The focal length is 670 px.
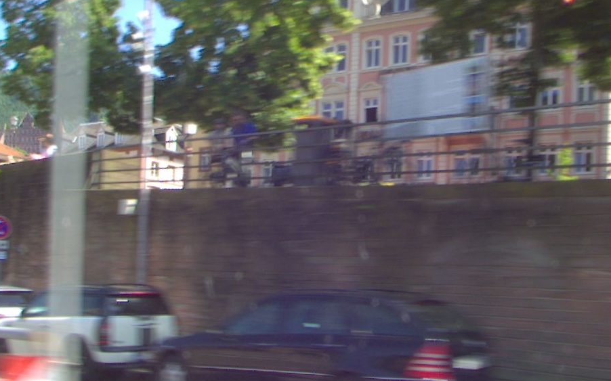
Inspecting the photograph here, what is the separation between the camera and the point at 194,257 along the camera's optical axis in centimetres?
1277

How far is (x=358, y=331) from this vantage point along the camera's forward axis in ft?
22.3

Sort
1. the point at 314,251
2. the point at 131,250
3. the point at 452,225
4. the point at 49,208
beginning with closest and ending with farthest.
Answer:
the point at 452,225 < the point at 314,251 < the point at 131,250 < the point at 49,208

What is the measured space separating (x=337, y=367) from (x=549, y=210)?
147 inches

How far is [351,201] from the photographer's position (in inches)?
419

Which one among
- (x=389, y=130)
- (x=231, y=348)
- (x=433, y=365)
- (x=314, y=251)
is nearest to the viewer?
(x=433, y=365)

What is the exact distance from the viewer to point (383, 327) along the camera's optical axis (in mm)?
6976

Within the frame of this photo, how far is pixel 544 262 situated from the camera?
8.58 metres

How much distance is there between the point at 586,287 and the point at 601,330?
1.74 feet

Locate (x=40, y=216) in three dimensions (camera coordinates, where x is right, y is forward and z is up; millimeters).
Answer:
(-6914, 17417, -676)

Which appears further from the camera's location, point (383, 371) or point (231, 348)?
point (231, 348)

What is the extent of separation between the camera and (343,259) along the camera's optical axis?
417 inches

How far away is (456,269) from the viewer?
935 cm

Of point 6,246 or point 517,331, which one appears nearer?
point 517,331

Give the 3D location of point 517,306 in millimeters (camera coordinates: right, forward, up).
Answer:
(2820, 8736, -1480)

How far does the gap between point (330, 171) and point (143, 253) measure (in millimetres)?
4286

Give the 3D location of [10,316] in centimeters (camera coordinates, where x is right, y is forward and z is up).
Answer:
(-512, 1136, -210)

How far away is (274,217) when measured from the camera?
38.1 ft

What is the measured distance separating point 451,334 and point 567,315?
198 cm

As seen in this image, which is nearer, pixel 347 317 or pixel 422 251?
pixel 347 317

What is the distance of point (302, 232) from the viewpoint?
11205mm

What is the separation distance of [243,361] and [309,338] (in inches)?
40.1

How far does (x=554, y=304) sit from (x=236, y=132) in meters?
7.86
